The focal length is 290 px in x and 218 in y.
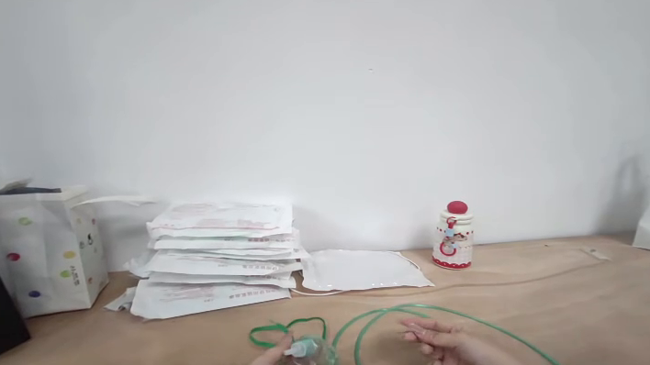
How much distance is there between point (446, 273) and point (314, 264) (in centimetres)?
27.0

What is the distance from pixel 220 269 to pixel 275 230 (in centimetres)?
12.0

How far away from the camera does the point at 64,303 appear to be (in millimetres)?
471

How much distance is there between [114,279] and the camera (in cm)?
60.2

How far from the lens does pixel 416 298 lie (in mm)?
501

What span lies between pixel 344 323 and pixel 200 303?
239 millimetres

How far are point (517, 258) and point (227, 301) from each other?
2.026ft

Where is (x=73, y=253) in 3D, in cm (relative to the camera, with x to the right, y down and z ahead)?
(-40.3, 15.1, 46.4)

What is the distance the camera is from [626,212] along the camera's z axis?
0.78 metres

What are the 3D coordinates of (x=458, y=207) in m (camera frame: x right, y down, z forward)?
(0.276, 0.069, 0.592)

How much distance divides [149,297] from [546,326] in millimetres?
634

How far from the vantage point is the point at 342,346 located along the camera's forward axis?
393mm

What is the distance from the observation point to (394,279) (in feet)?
1.81

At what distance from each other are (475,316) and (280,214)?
39.0 cm

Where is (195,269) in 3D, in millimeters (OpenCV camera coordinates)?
(-205, 182, 457)

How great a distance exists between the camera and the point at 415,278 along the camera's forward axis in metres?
0.56

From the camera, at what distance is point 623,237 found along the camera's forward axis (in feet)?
2.49

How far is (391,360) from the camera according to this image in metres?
0.37
